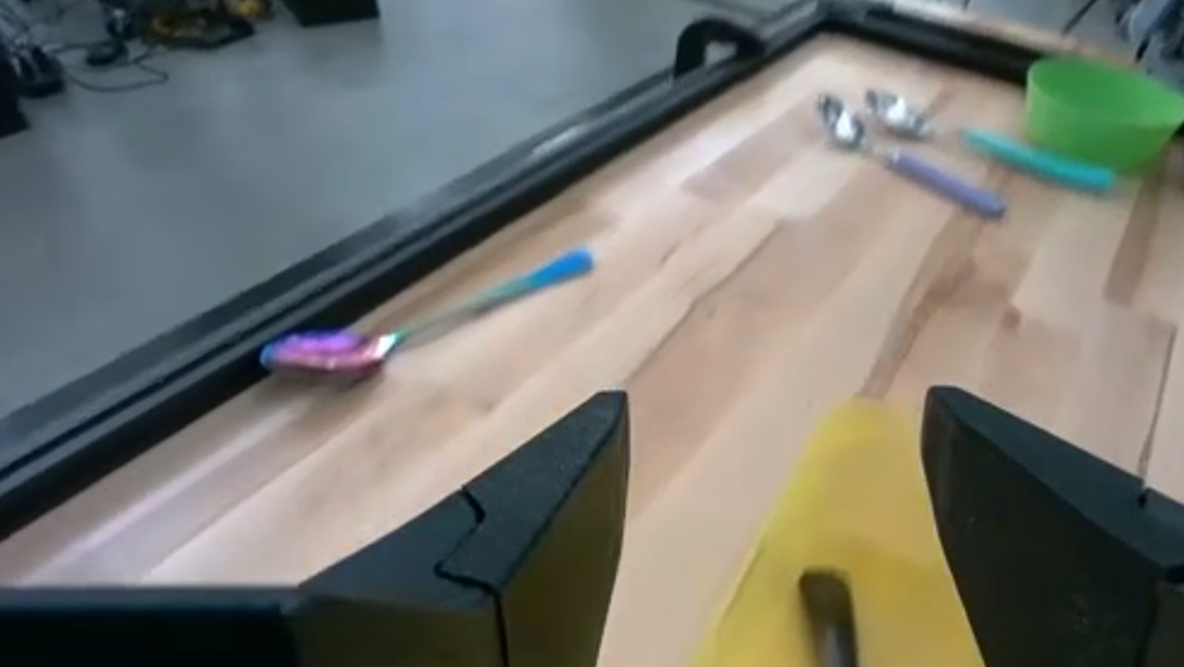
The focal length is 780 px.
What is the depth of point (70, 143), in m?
2.261
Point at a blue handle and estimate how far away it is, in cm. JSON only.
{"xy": [1069, 172], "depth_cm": 56.3}
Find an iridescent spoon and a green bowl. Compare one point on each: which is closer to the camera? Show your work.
Iridescent spoon: at (342, 357), depth: about 35.8 cm
Green bowl: at (1096, 133), depth: about 56.6 cm
Comparison: 35.8 < 56.6
Answer: iridescent spoon
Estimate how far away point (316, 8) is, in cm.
301.3
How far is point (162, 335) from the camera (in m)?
1.668
